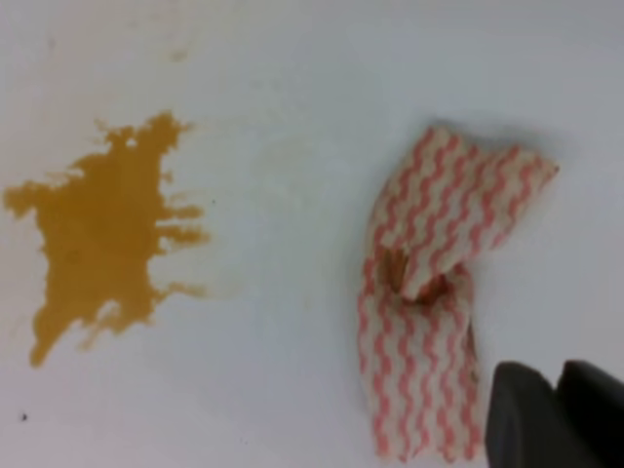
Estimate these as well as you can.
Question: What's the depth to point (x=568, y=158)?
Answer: Close to 14.8 in.

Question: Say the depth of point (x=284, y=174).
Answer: About 15.6 in from the camera.

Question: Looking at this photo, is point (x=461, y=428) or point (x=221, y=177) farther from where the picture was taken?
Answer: That's point (x=221, y=177).

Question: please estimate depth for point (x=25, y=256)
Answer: Point (x=25, y=256) sits about 16.0 in away.

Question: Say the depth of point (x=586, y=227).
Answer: Approximately 14.5 in.

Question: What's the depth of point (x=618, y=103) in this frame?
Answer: Roughly 14.9 in.

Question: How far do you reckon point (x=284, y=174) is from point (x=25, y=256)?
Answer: 7.3 in

